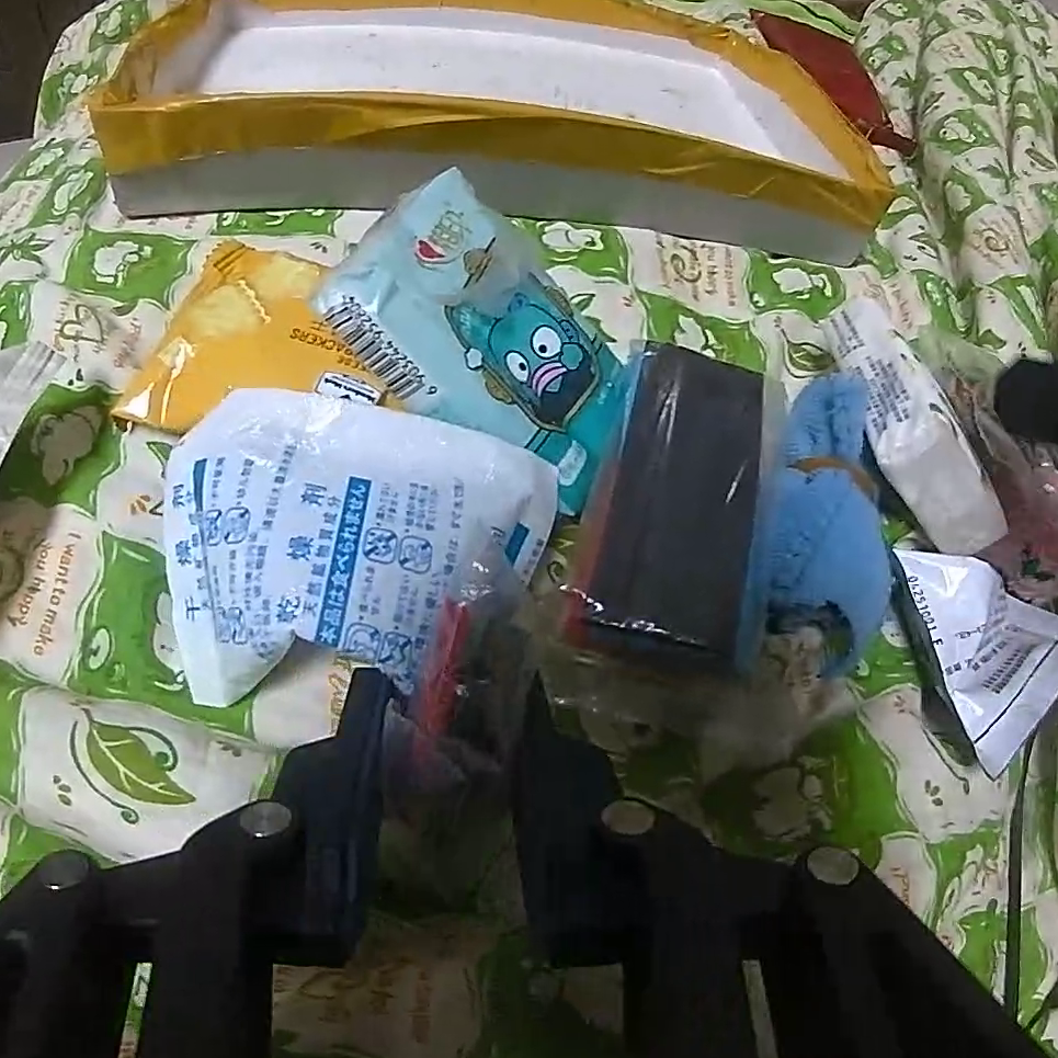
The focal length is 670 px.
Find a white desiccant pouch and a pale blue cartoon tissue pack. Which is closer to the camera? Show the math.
White desiccant pouch: at (330, 532), depth ≈ 11.5 cm
Pale blue cartoon tissue pack: at (484, 323), depth ≈ 14.8 cm
Comparison: 11.5 < 14.8
Closer: white desiccant pouch
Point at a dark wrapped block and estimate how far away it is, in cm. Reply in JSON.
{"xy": [681, 499], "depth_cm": 13.8}
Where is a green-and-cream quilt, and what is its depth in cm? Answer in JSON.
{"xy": [34, 718], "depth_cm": 11.2}
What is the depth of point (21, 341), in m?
0.171
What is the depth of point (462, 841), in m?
0.108
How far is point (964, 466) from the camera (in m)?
0.131
